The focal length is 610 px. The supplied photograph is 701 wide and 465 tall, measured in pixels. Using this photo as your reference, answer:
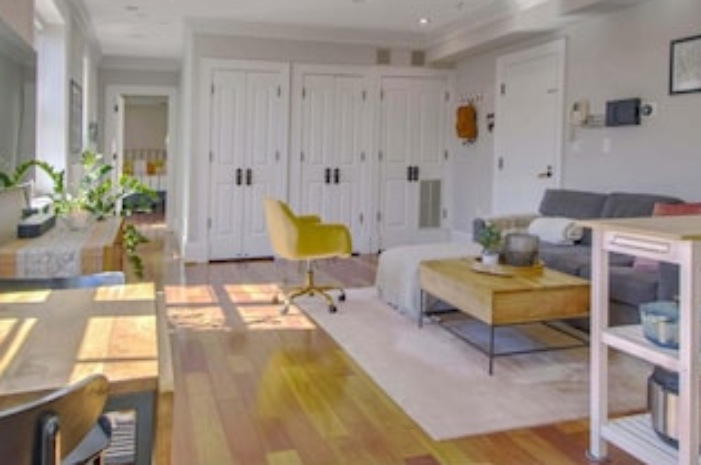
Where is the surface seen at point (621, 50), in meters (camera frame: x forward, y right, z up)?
(4.90, 2.22, 1.51)

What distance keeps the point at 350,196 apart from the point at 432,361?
3824mm

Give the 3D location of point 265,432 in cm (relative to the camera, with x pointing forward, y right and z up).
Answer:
(272, -36, -82)

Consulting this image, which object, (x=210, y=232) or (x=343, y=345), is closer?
(x=343, y=345)

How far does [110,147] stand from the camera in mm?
9661

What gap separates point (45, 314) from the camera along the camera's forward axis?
164cm

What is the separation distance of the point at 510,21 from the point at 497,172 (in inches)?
66.6

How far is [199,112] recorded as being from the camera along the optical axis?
21.1ft

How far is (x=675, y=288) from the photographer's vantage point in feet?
11.7

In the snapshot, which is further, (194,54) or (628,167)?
(194,54)

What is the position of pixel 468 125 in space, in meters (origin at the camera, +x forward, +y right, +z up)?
(7.02, 1.36, 1.27)

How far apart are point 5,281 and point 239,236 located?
4.76 metres

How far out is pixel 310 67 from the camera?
679 cm

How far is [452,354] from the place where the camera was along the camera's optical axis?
12.1 ft

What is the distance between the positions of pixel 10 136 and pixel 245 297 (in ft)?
7.74

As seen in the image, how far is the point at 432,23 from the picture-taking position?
6551 mm

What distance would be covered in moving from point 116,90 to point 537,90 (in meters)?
6.68

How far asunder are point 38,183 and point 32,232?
1845 millimetres

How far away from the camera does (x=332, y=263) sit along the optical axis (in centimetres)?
645

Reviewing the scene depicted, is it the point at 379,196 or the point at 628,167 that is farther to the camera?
the point at 379,196

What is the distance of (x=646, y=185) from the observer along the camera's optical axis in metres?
4.79

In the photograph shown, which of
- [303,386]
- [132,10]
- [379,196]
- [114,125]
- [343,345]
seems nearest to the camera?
[303,386]

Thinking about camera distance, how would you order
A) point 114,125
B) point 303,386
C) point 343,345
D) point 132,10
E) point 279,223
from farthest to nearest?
point 114,125 > point 132,10 > point 279,223 > point 343,345 > point 303,386
